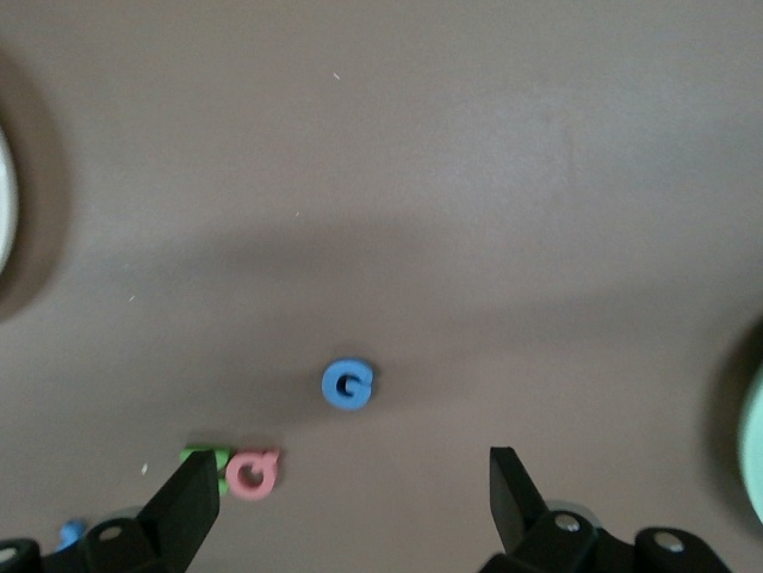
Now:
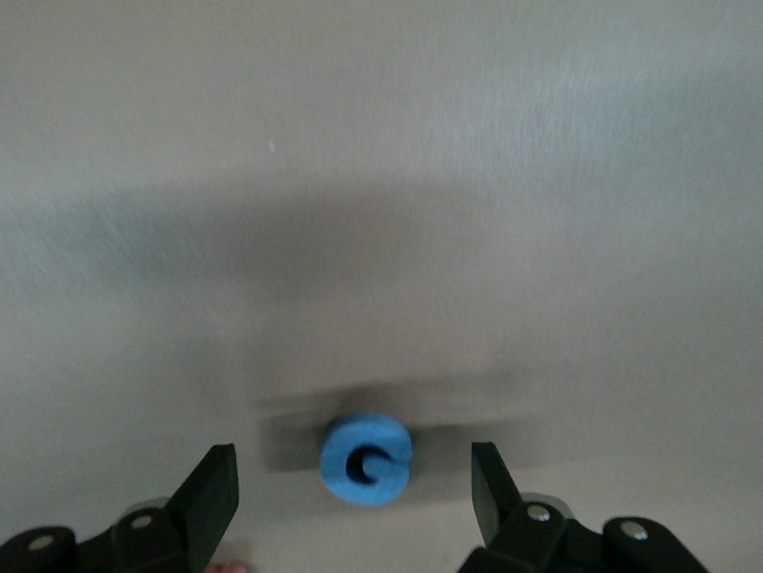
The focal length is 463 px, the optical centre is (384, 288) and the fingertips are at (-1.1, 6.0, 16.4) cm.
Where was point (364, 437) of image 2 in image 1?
[346, 369]
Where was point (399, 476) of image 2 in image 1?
[365, 392]
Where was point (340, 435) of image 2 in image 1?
[333, 368]
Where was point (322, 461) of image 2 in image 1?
[322, 383]
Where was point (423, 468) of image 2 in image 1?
[381, 389]
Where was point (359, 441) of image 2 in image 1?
[343, 371]
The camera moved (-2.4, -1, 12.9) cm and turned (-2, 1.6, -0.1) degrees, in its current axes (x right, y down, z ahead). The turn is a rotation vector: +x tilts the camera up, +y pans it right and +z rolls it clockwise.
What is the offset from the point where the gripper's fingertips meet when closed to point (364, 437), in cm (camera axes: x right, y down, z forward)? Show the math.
Same point in image 1: (346, 369)
Lens distortion: small
Corrected for the turn = (346, 369) rotated by (2, -1.6, 0.1) degrees = (333, 353)
Parallax in y = 353 − 437 = -84 px
Pixels from centre = 353 − 288 = 65 px
Depth = (focal length × move down − pixels from centre × move ahead) ÷ parallax = (463 × (-1) − 65 × 12.9) ÷ (-84) = (-463 − 838.5) ÷ (-84) = -1301.5 ÷ (-84) = 15.5 cm
Right of the camera = (x − centre x) × depth ÷ focal length = (364 − 384) × 15.5 ÷ 463 = -0.7 cm
Down from the camera = (y − centre y) × depth ÷ focal length = (437 − 288) × 15.5 ÷ 463 = 5.0 cm
From the fingertips = (right, down, depth) − fingertips = (-0.7, 5.0, 15.5) − (-1.1, 6.0, 16.4) = (0.4, -1.0, -0.9) cm
Would the fingertips close on that exact spot? maybe
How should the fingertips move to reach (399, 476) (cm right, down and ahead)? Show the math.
Same point in image 1: (365, 392)
Lens distortion: small
Corrected for the turn = (365, 392) rotated by (2, -1.6, 0.1) degrees = (352, 375)
Parallax in y = 375 − 476 = -101 px
Pixels from centre = 375 − 288 = 87 px
Depth = (focal length × move down − pixels from centre × move ahead) ÷ parallax = (463 × (-1) − 87 × 12.9) ÷ (-101) = (-463 − 1122.3) ÷ (-101) = -1585.3 ÷ (-101) = 15.7 cm
Right of the camera = (x − centre x) × depth ÷ focal length = (399 − 384) × 15.7 ÷ 463 = 0.5 cm
Down from the camera = (y − centre y) × depth ÷ focal length = (476 − 288) × 15.7 ÷ 463 = 6.4 cm
From the fingertips = (right, down, depth) − fingertips = (0.5, 6.4, 15.7) − (-1.1, 6.0, 16.4) = (1.6, 0.4, -0.7) cm
Would the fingertips close on that exact spot? yes
